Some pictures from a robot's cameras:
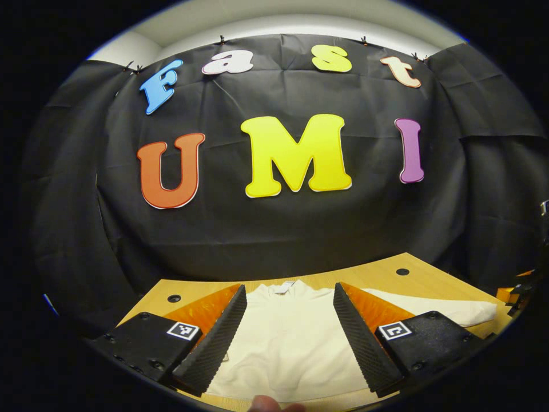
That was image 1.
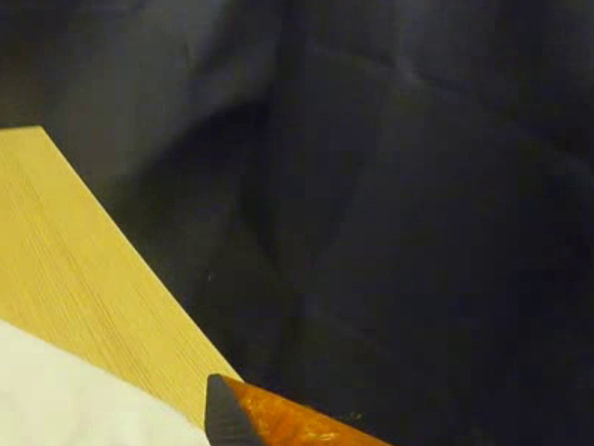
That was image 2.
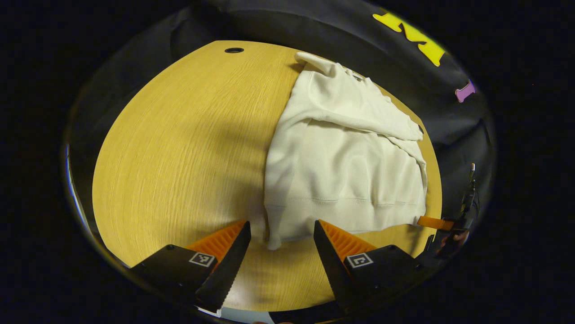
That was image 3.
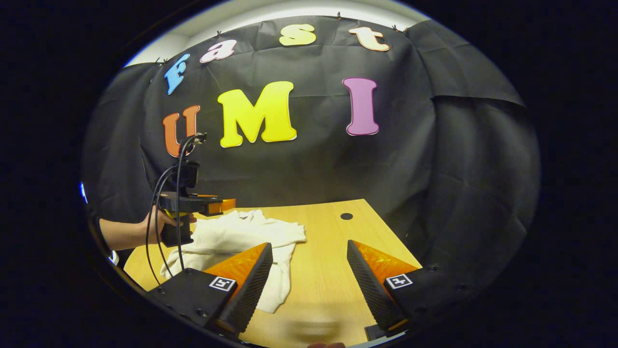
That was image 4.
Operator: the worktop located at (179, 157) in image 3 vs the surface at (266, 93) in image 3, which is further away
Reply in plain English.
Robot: Of the two, the worktop located at (179, 157) in image 3 and the surface at (266, 93) in image 3, the farther is the surface at (266, 93) in image 3.
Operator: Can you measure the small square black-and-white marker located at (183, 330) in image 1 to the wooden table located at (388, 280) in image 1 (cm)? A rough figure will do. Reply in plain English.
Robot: A straight line from the small square black-and-white marker located at (183, 330) in image 1 to the wooden table located at (388, 280) in image 1 would be 63 cm long.
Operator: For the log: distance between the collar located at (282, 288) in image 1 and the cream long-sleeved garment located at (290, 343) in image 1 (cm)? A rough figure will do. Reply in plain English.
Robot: A string stretched from the collar located at (282, 288) in image 1 to the cream long-sleeved garment located at (290, 343) in image 1 would measure 25 cm.
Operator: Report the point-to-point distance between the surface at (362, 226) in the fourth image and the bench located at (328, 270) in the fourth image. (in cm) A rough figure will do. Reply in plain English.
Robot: The actual distance between the surface at (362, 226) in the fourth image and the bench located at (328, 270) in the fourth image is close to 26 cm.
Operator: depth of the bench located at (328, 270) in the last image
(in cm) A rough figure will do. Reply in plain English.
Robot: The range from the camera to the bench located at (328, 270) in the last image is 35 cm.
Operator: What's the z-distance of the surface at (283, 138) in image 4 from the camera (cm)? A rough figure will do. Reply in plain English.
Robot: The estimated depth of the surface at (283, 138) in image 4 from the camera is 64 cm.
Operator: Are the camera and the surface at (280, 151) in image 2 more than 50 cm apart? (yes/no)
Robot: yes
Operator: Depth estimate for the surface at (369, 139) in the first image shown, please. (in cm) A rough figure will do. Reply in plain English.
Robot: The distance from the camera to the surface at (369, 139) in the first image shown comes out to 56 cm.
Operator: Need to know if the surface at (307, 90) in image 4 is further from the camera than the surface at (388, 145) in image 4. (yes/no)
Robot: no
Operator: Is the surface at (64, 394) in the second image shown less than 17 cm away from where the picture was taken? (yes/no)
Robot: no
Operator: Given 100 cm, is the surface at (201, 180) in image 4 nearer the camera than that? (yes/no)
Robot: yes
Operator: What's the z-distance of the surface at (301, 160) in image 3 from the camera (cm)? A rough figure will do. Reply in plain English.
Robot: From where the picture was taken, the surface at (301, 160) in image 3 is about 18 cm away.
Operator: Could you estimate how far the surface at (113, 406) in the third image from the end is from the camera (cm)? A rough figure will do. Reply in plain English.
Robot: Relative to the camera, the surface at (113, 406) in the third image from the end sits at a depth of 25 cm.
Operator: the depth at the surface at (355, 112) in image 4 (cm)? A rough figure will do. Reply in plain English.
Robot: The z-distance from the camera to the surface at (355, 112) in image 4 is 61 cm.
